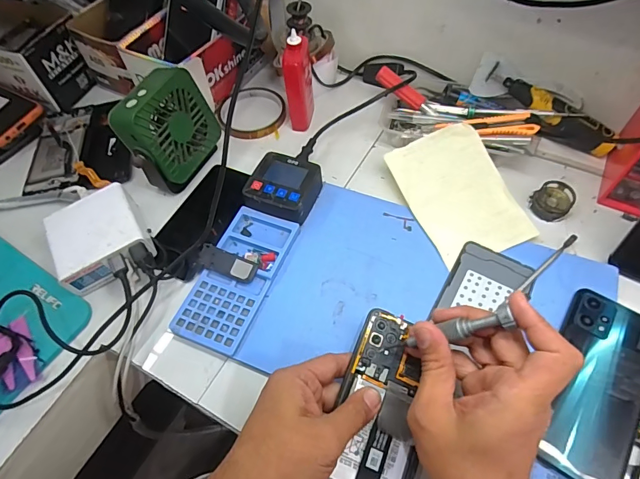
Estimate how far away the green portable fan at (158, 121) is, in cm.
46.2
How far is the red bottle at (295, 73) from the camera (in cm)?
51.1
